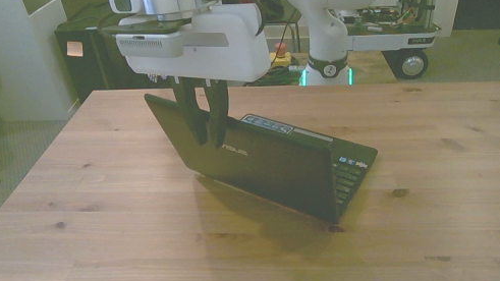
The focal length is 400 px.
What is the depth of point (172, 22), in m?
0.421
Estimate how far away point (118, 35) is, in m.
0.483
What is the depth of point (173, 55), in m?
0.457
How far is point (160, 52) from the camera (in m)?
0.466
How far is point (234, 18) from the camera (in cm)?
39.3
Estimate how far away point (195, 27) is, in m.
0.424
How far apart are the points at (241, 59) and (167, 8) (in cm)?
9.1
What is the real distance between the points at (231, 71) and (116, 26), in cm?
16.5
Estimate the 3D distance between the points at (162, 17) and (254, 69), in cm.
11.6
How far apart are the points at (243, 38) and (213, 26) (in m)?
0.038
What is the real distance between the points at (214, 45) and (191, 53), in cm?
3.5
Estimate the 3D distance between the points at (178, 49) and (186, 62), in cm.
1.7
